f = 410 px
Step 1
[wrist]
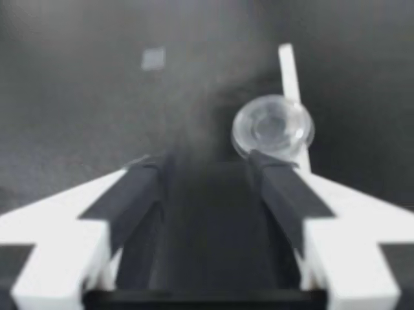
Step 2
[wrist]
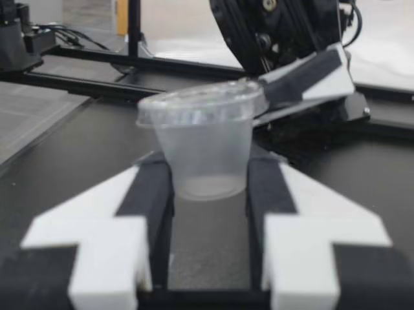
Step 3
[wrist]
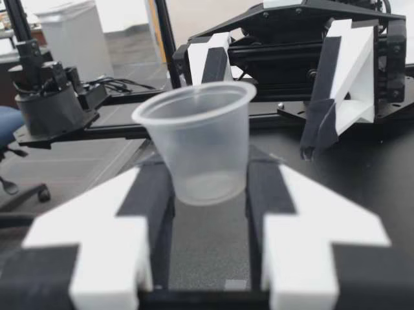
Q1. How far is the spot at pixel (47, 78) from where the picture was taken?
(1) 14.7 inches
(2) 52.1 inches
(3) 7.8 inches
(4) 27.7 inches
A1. (4) 27.7 inches

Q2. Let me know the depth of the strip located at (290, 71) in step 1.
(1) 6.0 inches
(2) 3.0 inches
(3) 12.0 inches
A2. (3) 12.0 inches

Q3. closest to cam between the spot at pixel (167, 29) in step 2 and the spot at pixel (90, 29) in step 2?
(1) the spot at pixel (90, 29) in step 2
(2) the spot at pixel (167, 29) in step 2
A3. (2) the spot at pixel (167, 29) in step 2

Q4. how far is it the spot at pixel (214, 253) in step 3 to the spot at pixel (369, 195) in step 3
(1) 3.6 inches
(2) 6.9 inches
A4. (2) 6.9 inches

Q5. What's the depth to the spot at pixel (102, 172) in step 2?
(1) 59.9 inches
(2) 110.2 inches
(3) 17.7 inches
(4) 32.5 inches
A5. (3) 17.7 inches

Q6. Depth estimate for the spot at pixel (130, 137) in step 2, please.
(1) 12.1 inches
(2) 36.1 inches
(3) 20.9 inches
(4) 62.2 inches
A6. (3) 20.9 inches

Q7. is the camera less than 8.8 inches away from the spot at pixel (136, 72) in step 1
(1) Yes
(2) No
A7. (2) No

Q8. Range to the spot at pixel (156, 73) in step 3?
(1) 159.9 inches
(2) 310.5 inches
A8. (1) 159.9 inches

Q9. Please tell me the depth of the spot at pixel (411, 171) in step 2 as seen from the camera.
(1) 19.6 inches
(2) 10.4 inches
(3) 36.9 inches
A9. (1) 19.6 inches

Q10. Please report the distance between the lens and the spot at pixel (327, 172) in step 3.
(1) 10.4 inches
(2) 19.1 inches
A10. (2) 19.1 inches

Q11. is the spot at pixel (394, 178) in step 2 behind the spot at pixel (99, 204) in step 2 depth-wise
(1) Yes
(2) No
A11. (1) Yes

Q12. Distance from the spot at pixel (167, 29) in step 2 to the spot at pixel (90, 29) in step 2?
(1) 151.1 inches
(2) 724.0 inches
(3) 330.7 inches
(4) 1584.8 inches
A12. (1) 151.1 inches

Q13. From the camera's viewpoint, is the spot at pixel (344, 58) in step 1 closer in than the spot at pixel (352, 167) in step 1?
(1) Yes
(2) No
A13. (2) No

